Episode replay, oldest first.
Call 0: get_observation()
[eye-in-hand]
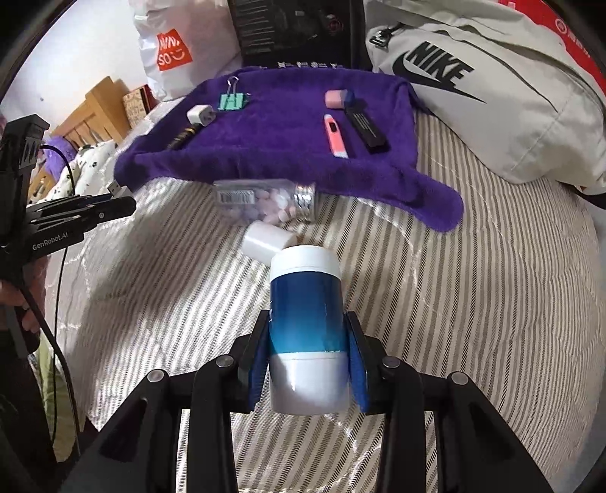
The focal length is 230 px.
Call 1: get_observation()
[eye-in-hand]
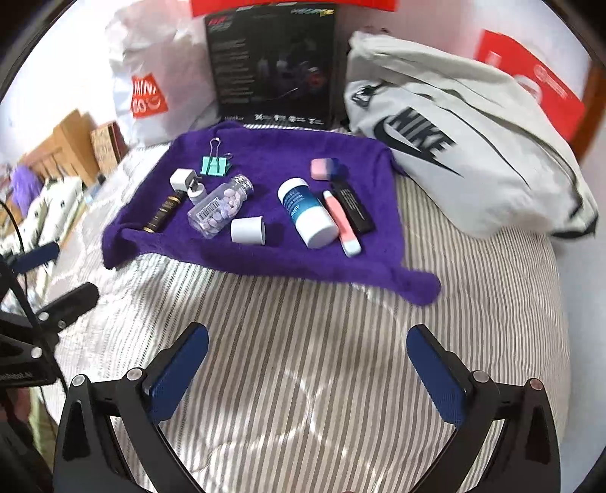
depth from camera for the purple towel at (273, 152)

~0.320 meters

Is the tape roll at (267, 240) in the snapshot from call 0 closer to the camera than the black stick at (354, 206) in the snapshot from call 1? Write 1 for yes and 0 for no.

1

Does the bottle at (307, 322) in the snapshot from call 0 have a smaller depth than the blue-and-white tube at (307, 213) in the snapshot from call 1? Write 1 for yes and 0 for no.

1

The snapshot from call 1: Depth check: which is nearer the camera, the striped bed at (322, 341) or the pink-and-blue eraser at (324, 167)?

the striped bed

